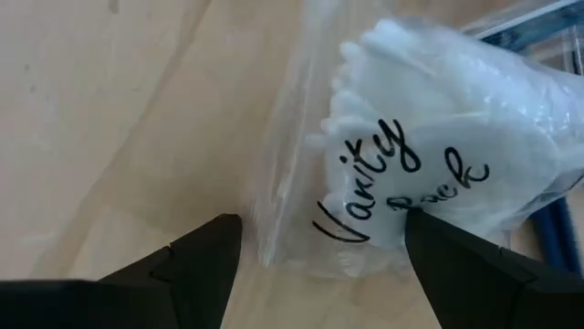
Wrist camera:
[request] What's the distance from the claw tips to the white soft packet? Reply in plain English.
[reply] The gap is 0.050 m.
